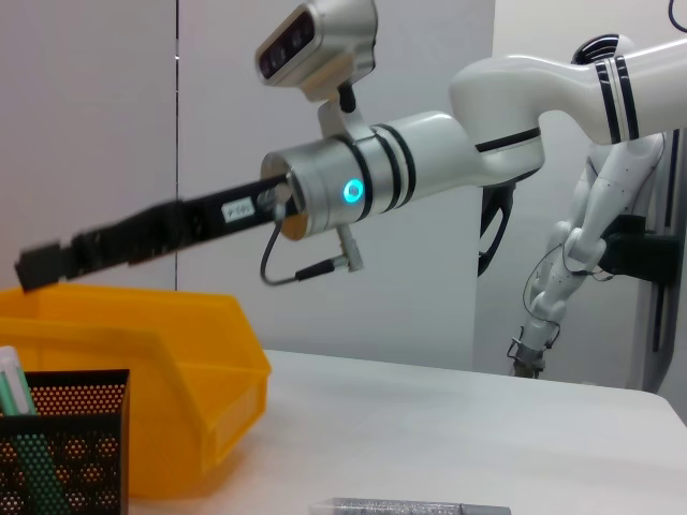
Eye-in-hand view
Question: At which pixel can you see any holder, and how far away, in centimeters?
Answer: <64, 456>, 30.5 cm

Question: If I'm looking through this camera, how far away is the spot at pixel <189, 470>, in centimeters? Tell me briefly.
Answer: 43.3 cm, roughly.

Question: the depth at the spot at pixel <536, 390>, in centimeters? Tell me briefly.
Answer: Approximately 71.6 cm.

